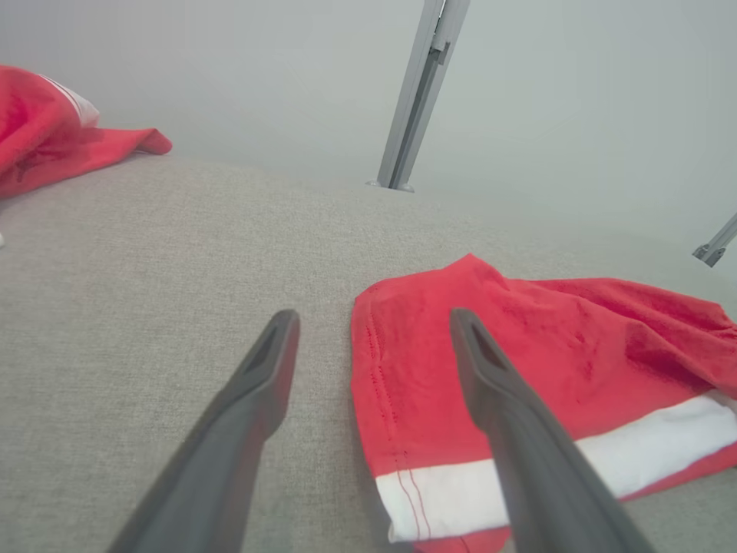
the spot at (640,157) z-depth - 31.8 inches.
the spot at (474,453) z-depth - 6.7 inches.
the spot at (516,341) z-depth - 8.9 inches.
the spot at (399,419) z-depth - 6.6 inches.
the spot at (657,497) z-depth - 8.2 inches.
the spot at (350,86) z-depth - 25.0 inches.
